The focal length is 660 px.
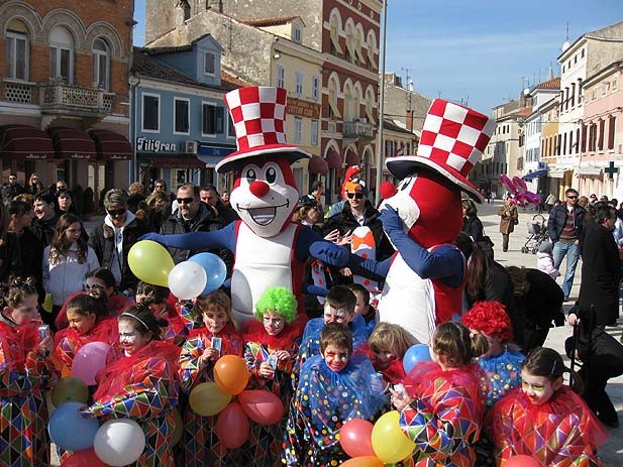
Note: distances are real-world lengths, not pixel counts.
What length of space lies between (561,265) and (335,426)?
40.3 feet

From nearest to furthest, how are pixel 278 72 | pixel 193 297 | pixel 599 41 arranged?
1. pixel 193 297
2. pixel 278 72
3. pixel 599 41

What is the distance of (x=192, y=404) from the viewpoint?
3.56 metres

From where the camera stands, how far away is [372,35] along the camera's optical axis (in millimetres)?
38963

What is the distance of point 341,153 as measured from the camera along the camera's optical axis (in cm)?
3570

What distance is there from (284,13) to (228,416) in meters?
31.9

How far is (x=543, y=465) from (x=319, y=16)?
3166 cm

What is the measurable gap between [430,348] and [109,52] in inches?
784

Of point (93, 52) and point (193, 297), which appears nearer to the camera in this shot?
point (193, 297)

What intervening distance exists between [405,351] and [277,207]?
4.23ft

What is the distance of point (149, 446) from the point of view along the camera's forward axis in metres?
3.28

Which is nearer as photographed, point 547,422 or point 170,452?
point 547,422

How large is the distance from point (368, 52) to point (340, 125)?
578 cm

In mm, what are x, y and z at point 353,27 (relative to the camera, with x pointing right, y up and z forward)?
(2306, 11207, 36079)

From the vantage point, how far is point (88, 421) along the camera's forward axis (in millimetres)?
3196

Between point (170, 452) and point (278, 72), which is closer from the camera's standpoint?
point (170, 452)

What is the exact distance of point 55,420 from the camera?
3206mm

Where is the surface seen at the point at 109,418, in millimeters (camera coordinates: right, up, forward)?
(-977, -894, 3200)

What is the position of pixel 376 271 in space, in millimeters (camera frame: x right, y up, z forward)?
(422, -251, 4335)

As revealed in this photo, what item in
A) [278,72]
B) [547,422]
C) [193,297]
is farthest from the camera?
[278,72]

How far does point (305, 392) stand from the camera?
336 cm

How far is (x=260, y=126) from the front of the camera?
440 centimetres

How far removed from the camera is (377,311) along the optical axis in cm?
418
